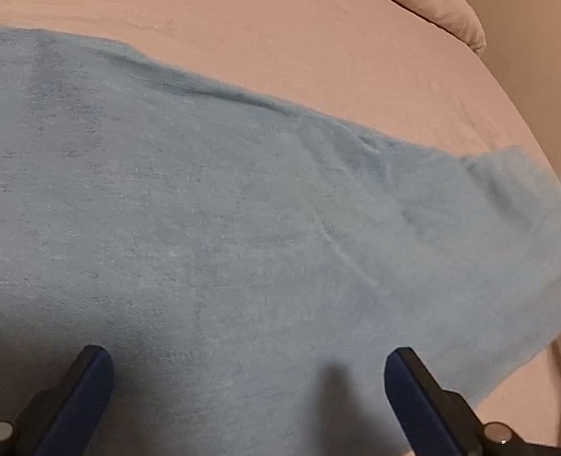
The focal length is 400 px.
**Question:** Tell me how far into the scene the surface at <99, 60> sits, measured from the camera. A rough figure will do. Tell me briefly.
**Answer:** From the viewpoint of this photo, the surface at <99, 60> is 0.15 m away.

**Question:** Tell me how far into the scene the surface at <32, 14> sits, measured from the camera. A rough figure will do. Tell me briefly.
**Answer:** From the viewpoint of this photo, the surface at <32, 14> is 0.14 m away.

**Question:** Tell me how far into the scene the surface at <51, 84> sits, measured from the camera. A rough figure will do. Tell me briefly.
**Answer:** From the viewpoint of this photo, the surface at <51, 84> is 0.13 m away.

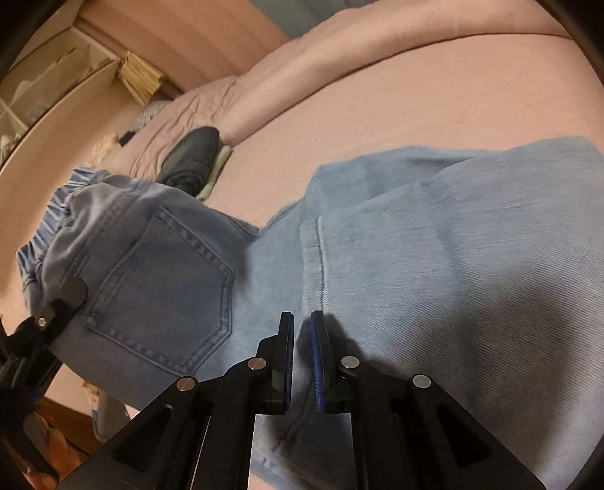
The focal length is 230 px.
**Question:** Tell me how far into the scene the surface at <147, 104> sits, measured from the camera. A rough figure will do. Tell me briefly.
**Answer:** From the viewpoint of this photo, the surface at <147, 104> is 1.02 m away.

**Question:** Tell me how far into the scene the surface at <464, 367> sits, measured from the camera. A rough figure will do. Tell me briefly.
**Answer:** From the viewpoint of this photo, the surface at <464, 367> is 0.06 m away.

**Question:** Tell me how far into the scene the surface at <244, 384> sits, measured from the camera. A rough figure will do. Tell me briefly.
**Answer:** From the viewpoint of this photo, the surface at <244, 384> is 0.06 m away.

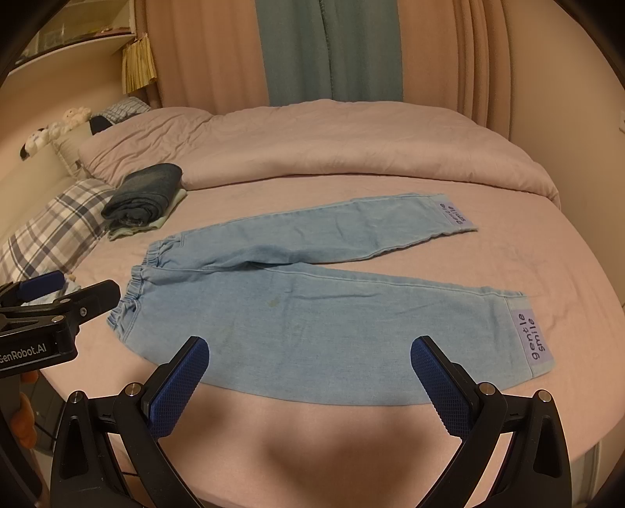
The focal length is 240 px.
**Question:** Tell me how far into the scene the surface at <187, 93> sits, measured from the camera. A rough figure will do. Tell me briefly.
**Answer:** From the viewpoint of this photo, the surface at <187, 93> is 1.05 m away.

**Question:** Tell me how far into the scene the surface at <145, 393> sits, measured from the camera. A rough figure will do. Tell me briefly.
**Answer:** From the viewpoint of this photo, the surface at <145, 393> is 0.06 m away.

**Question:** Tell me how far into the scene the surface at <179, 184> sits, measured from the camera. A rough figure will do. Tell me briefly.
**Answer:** From the viewpoint of this photo, the surface at <179, 184> is 0.63 m away.

